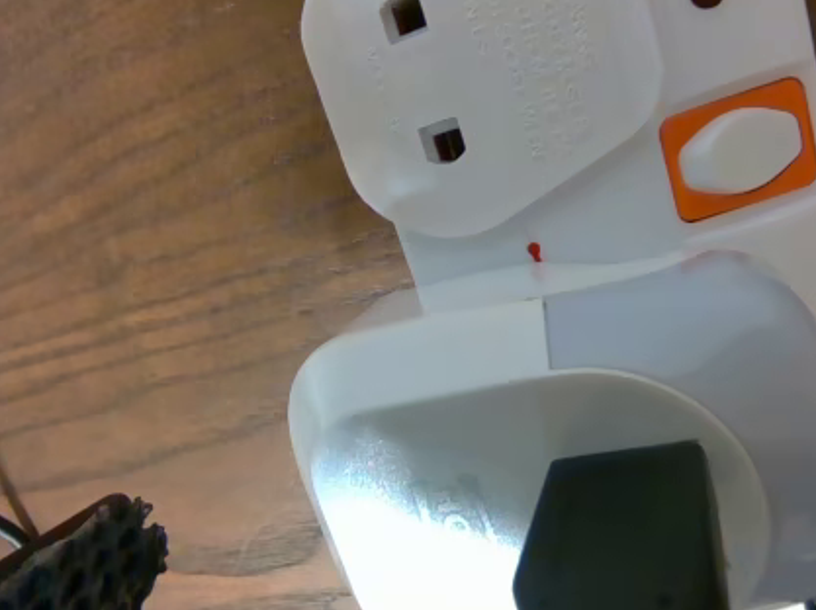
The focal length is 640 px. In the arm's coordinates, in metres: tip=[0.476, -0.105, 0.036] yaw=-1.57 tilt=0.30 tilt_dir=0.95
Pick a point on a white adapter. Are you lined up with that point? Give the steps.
White adapter: pixel (570, 85)
Where the gripper would land: (438, 527)
Offset right in the picture ≈ 0.015 m
Offset up in the picture ≈ 0.064 m
Picture right, in the arm's axes = (cos(yaw), sin(yaw)) = (cos(-1.57), sin(-1.57)) = (0.001, -1.000)
Picture up, in the arm's axes = (-sin(yaw), cos(yaw)) = (1.000, 0.001)
Move = offset right * picture right + offset up * picture up = 0.015 * (0.001, -1.000) + 0.064 * (1.000, 0.001) = (0.064, -0.015) m
Goal = tip + move = (0.476, -0.105) + (0.064, -0.015) = (0.540, -0.120) m
Distance to move = sqrt(0.064^2 + (-0.015)^2) = 0.066 m
Lined up (within 0.02 m)? 0.066 >= 0.02, so no
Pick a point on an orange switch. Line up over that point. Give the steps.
Orange switch: pixel (783, 98)
Where the gripper would land: (438, 527)
Offset right in the picture ≈ 0.044 m
Offset up in the picture ≈ 0.062 m
Picture right, in the arm's axes = (cos(yaw), sin(yaw)) = (cos(-1.57), sin(-1.57)) = (0.001, -1.000)
Picture up, in the arm's axes = (-sin(yaw), cos(yaw)) = (1.000, 0.001)
Move = offset right * picture right + offset up * picture up = 0.044 * (0.001, -1.000) + 0.062 * (1.000, 0.001) = (0.062, -0.044) m
Goal = tip + move = (0.476, -0.105) + (0.062, -0.044) = (0.538, -0.149) m
Distance to move = sqrt(0.062^2 + (-0.044)^2) = 0.076 m
Lined up before the move (within 0.02 m)? 0.076 >= 0.02, so no
